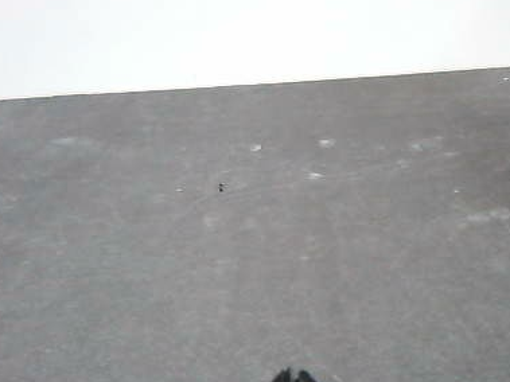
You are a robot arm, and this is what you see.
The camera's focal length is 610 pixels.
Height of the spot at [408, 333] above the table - 0 cm.
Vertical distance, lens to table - 20 cm.
